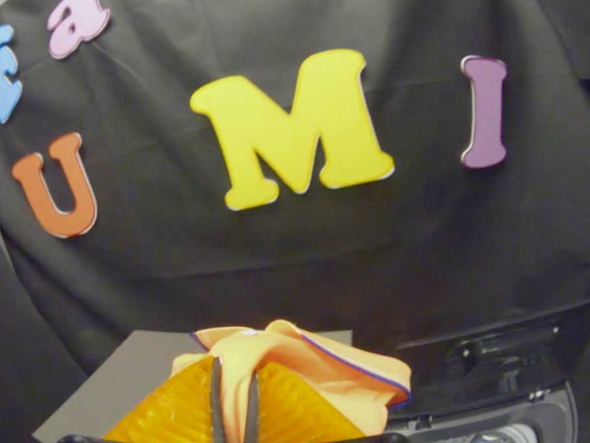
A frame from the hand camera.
> Seen from the camera, which is farther off, pixel (79, 25) or pixel (15, 196)?
Pixel (15, 196).
> camera to pixel (260, 165) distance pls
About 25 inches.
> Could you check which is nearer to the camera, pixel (219, 298) or pixel (263, 118)?
Pixel (263, 118).
> Distance of pixel (233, 87) from the lens?
About 23 inches.
> Camera distance of pixel (136, 67)?
About 22 inches.
> what's the real distance pixel (219, 298) to pixel (79, 25)
About 35 inches.
